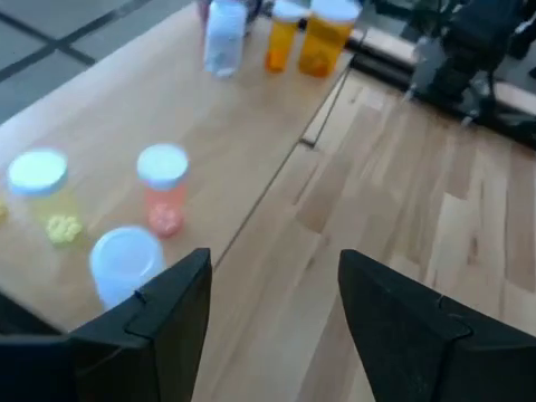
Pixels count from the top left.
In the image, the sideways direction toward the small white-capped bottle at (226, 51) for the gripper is left.
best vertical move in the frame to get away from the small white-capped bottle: down
